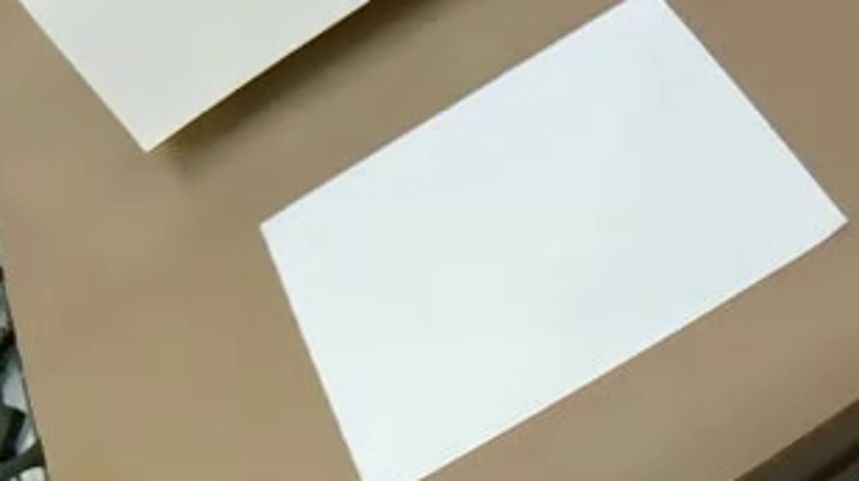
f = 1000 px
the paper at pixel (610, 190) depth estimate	56 centimeters.
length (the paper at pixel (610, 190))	29 centimeters.
